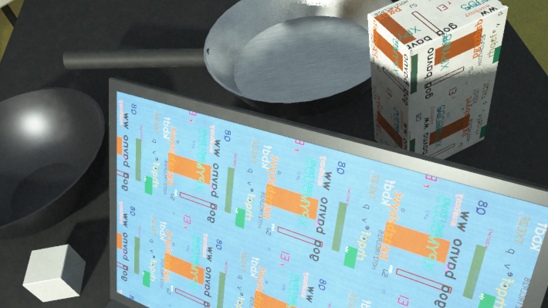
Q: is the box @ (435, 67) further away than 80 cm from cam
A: No
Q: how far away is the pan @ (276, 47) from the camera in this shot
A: Somewhere near 67.3 cm.
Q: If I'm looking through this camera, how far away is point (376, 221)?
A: Its depth is about 31.6 cm.
